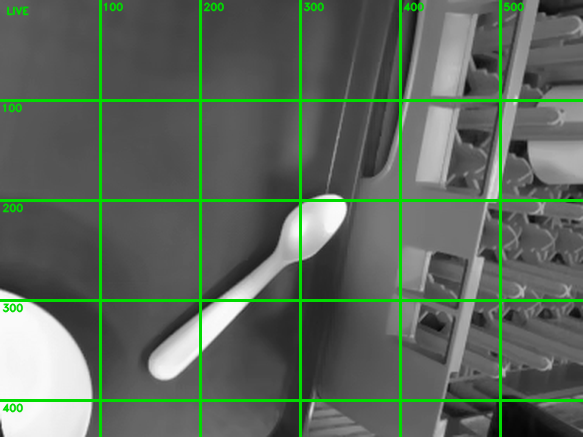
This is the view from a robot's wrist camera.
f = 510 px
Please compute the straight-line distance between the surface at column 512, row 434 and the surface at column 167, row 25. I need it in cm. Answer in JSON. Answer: {"value_cm": 24.5}
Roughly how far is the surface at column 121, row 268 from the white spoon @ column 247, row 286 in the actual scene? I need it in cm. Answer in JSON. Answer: {"value_cm": 7.5}
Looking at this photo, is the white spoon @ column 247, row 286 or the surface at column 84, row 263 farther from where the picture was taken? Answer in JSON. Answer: {"value": "white spoon @ column 247, row 286"}
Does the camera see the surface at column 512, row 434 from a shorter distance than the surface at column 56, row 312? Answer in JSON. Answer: {"value": true}
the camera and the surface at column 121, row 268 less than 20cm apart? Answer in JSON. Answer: {"value": false}
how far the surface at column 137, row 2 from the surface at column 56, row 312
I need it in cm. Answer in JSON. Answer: {"value_cm": 16.5}
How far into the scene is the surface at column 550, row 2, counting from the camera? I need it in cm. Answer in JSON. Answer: {"value_cm": 41.5}
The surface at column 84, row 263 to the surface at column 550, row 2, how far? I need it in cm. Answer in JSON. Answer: {"value_cm": 39.8}
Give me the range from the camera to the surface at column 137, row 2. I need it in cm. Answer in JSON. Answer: {"value_cm": 25.2}
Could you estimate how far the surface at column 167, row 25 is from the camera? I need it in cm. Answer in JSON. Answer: {"value_cm": 26.2}
